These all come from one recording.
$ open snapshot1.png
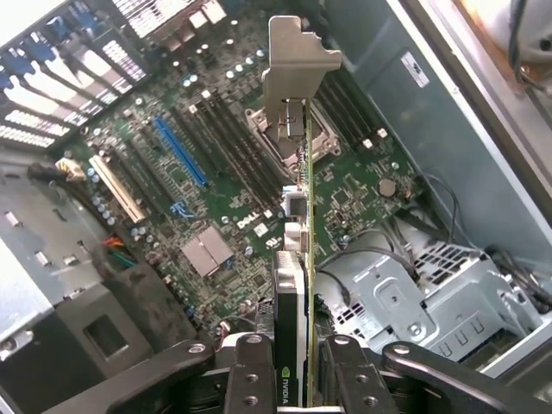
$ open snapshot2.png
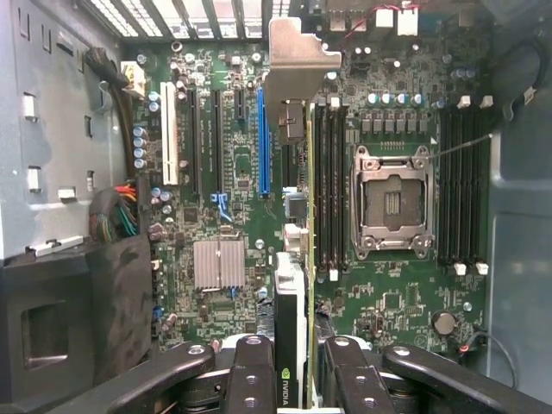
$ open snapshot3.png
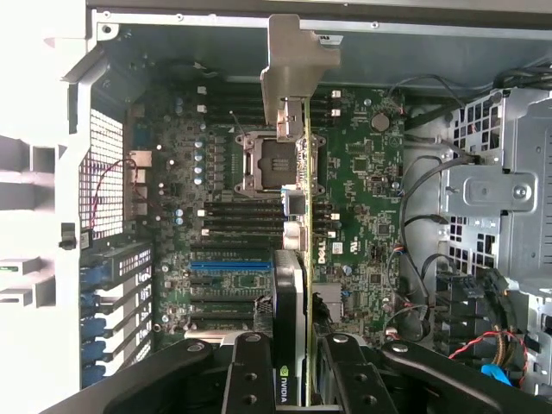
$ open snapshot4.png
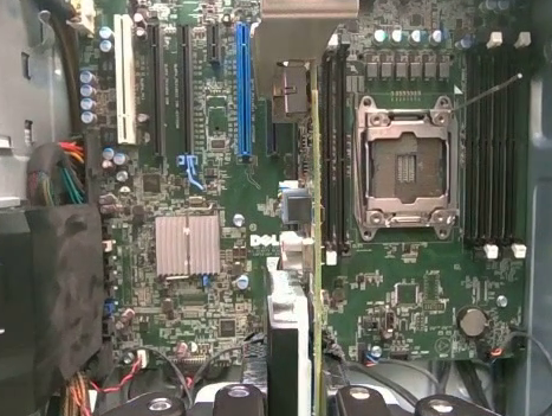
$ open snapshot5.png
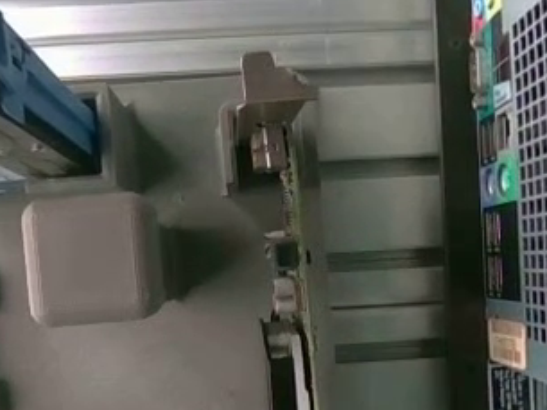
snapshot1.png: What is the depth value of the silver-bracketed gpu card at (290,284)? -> Its depth is about 12.4 cm.
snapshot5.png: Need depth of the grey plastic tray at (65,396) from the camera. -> 28.9 cm from the camera.
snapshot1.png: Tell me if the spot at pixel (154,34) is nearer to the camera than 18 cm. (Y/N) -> N
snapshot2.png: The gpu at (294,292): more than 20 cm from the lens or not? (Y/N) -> N
